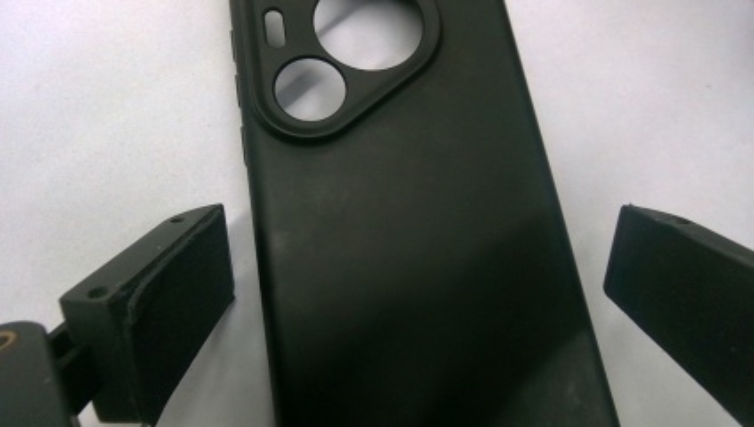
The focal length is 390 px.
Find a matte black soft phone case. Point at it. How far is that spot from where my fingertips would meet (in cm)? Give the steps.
Where the fingertips would meet: at (411, 220), depth ~ 11.2 cm
Matte black soft phone case: at (401, 232), depth ~ 9.3 cm
Ahead = object depth - fingertip depth = 9.3 - 11.2 = -1.9 cm
Right of the fingertips ~ -0.4 cm
Down from the fingertips ~ 0.2 cm
Straight-line distance = sqrt(ahead**2 + right**2 + down**2) = sqrt((-1.9)**2 + (-0.4)**2 + 0.2**2) = 2.0 cm
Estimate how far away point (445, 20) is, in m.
0.11
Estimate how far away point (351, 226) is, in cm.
9.2
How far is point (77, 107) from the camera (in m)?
0.10
